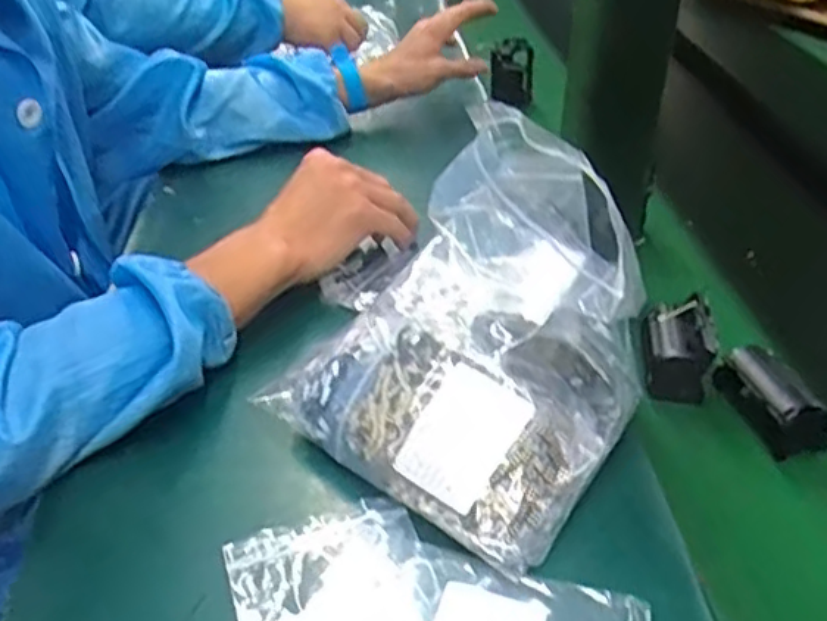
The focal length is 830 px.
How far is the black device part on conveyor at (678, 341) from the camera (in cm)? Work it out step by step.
Endpoints: (693, 292), (692, 404)
True span ~ 7.5 cm
Span in the image = sqrt((693 - 692)**2 + (404 - 292)**2) = 112 px
Distance = focal length * true span / span in the image = 830 * 7.5 / 112 = 55.6 cm
